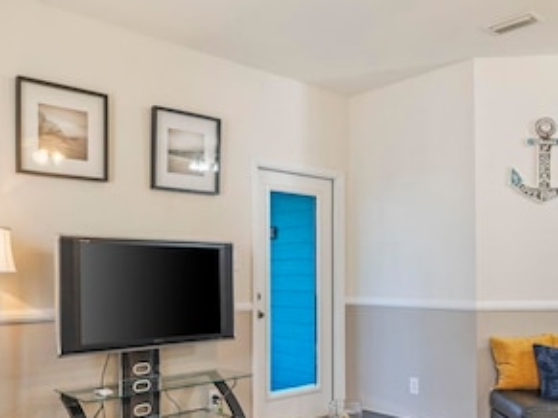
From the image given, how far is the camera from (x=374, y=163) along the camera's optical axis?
4.75 meters

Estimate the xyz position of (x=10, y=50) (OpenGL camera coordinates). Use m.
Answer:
(-1.40, 0.81, -3.13)

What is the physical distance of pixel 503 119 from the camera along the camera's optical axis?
4.16 m

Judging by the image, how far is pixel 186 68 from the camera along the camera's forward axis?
3895 mm

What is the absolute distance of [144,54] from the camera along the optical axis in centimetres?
368

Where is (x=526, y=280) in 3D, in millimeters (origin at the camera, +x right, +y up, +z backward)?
(1670, -497, -4045)

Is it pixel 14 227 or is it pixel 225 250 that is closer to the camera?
pixel 14 227

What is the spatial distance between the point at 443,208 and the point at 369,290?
0.90 metres

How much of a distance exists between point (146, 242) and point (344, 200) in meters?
2.04

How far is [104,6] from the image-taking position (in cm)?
331

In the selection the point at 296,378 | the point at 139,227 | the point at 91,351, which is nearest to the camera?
the point at 91,351

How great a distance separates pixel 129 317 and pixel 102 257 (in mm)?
362

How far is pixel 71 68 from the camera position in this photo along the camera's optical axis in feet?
11.0

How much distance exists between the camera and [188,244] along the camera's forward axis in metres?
3.47

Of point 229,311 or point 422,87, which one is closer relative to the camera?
point 229,311

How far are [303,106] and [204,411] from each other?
2416mm

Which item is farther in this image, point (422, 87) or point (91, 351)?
point (422, 87)

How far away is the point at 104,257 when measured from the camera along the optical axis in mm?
3091

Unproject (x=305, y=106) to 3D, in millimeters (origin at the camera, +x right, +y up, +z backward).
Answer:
(199, 767, -4640)

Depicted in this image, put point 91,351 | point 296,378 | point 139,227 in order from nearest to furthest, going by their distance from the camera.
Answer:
point 91,351, point 139,227, point 296,378

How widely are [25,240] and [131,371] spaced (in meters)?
0.91

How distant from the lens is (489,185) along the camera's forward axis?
411cm

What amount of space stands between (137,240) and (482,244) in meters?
2.30
